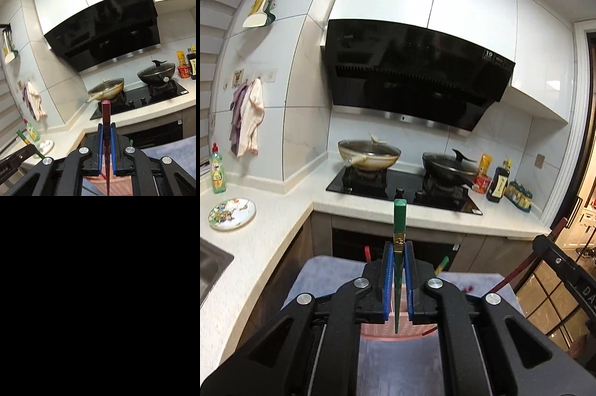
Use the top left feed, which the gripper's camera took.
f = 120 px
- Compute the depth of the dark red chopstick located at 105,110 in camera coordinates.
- 105 millimetres
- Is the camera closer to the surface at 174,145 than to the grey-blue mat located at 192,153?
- no
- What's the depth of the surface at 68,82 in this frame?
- 1073 millimetres
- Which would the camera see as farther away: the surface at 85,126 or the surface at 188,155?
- the surface at 85,126
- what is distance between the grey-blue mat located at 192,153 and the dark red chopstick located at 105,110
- 461 millimetres
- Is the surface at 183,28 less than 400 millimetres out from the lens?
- no
